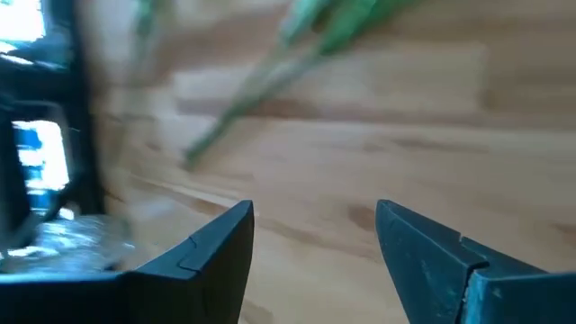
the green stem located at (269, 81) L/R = left
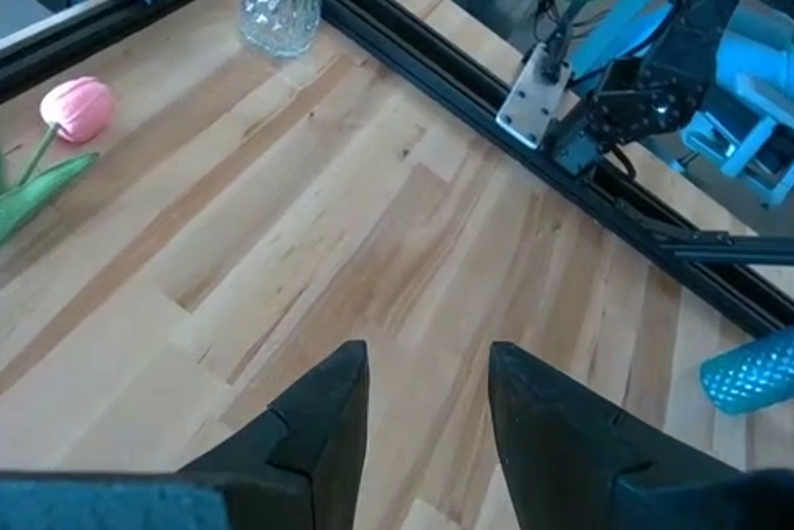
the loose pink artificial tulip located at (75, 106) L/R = left
